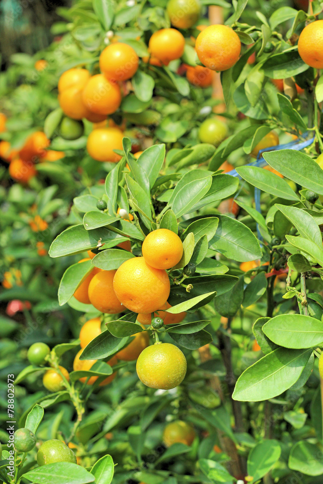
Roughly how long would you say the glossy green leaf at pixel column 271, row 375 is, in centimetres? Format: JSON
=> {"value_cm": 6.4}
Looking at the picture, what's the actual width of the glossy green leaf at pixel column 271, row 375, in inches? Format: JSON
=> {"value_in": 1.1}
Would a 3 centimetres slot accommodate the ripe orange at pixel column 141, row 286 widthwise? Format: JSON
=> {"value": false}
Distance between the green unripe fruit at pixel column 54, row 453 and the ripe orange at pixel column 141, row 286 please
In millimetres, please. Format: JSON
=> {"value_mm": 139}
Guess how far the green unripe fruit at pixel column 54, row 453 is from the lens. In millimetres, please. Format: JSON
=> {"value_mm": 491}
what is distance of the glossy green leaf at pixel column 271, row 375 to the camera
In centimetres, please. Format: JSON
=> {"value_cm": 47.1}
